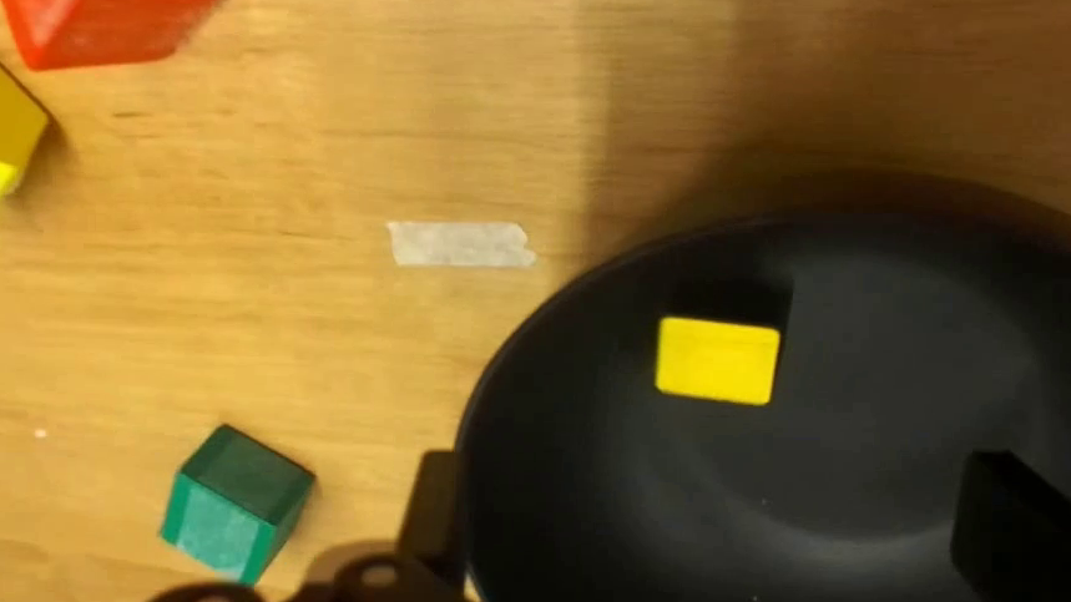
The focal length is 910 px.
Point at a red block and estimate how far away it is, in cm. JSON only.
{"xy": [101, 8], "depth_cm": 19.8}
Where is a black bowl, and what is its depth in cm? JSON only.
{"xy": [711, 531], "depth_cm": 27.3}
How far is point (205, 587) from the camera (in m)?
0.107
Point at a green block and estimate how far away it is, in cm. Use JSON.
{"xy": [240, 491], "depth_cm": 30.1}
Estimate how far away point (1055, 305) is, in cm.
19.9
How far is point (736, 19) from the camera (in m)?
0.195
